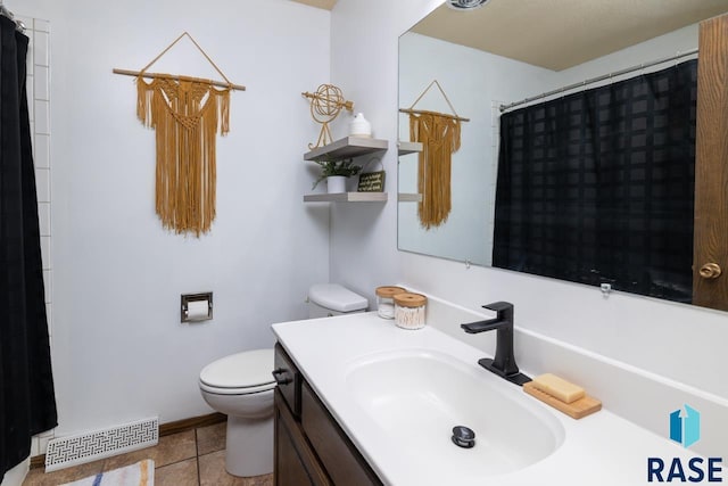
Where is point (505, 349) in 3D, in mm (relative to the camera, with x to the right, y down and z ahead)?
(363, 274, 959)

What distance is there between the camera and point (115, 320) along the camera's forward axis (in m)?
1.88

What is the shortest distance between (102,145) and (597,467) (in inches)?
86.5

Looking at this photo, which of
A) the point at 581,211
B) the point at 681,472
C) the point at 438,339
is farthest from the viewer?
the point at 438,339

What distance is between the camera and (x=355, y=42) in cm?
197

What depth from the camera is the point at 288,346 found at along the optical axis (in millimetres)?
1110

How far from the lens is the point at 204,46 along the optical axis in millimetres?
1983

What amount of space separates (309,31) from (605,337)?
2.21 meters

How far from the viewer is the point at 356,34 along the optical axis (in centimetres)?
196

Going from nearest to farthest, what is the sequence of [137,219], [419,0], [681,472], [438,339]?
[681,472]
[438,339]
[419,0]
[137,219]

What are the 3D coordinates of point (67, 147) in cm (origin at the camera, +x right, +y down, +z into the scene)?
(-138, -44, 174)

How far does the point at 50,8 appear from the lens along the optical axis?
1.68m

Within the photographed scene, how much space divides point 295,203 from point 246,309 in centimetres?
68

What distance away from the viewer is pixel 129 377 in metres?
1.92

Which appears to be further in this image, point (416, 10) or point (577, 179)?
point (416, 10)

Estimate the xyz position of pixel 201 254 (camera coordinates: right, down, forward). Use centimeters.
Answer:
(-88, 6, 203)

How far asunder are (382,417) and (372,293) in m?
0.90

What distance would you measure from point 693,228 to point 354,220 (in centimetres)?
150

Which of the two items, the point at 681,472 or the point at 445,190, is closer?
the point at 681,472

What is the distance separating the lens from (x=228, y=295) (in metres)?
2.10

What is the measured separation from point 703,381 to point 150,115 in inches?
88.7

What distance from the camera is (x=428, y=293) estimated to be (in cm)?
141
